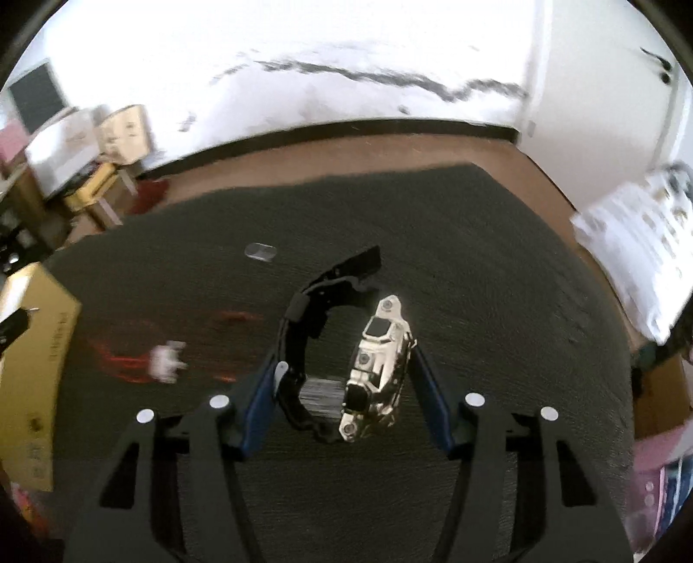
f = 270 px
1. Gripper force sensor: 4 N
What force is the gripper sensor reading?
The gripper force sensor reads 4 N.
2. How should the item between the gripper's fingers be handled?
Gently, with a light grip
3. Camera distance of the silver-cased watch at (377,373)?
3.2 inches
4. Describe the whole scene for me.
A two-fingered gripper is positioned around a black and silvery object that looks like a watch, over a dark surface. Some red strands with a small white piece, a small clear piece and a yellow box are also on the surface. Behind it are a white wall with a dark crack-like mark, a white door and a white plastic bag.
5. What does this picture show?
It shows a robot-style gripper around a watch-like object with a black band and silvery metal parts, above a dark surface in a room.
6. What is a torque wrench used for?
Tightening bolts to a set torque
